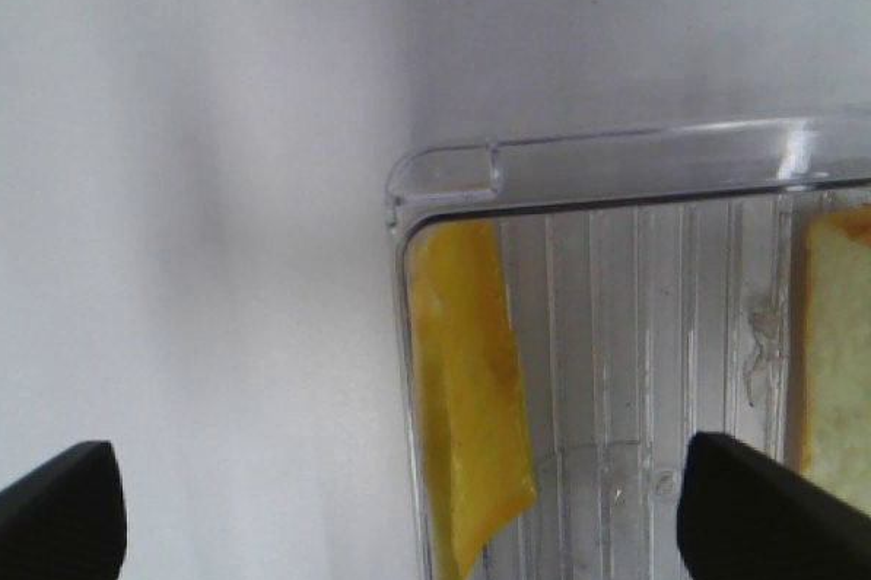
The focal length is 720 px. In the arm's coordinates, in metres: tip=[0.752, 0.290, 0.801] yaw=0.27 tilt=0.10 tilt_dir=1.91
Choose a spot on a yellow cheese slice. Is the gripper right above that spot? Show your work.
Yellow cheese slice: at (467, 373)
Spot straight below the gripper: (398, 348)
Error right in the picture: about 0.014 m
Error up in the picture: about 0.007 m (as if seen from straight overhead; perspective puts the point's pixel below the landing spot)
Picture right, in the arm's axes = (cos(yaw), sin(yaw)) = (cos(0.27), sin(0.27)) = (0.964, 0.267)
Picture up, in the arm's axes = (-sin(yaw), cos(yaw)) = (-0.267, 0.964)
Move = error right * picture right + error up * picture up = 0.014 * (0.964, 0.267) + 0.007 * (-0.267, 0.964) = (0.012, 0.010) m
New position = tip + move = (0.752, 0.290) + (0.012, 0.010) = (0.764, 0.300) m
Distance to move = sqrt(0.012^2 + 0.010^2) = 0.016 m
Lined up (within 0.02 m)? 0.016 < 0.02, so yes
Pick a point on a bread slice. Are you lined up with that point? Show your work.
Bread slice: at (836, 426)
Spot straight below the gripper: (398, 348)
Error right in the picture: about 0.104 m
Error up in the picture: about -0.009 m
Picture right, in the arm's axes = (cos(yaw), sin(yaw)) = (cos(0.27), sin(0.27)) = (0.964, 0.267)
Picture up, in the arm's axes = (-sin(yaw), cos(yaw)) = (-0.267, 0.964)
Move = error right * picture right + error up * picture up = 0.104 * (0.964, 0.267) + (-0.009) * (-0.267, 0.964) = (0.103, 0.019) m
New position = tip + move = (0.752, 0.290) + (0.103, 0.019) = (0.855, 0.309) m
Distance to move = sqrt(0.103^2 + 0.019^2) = 0.105 m
Lined up (within 0.02 m)? 0.105 >= 0.02, so no
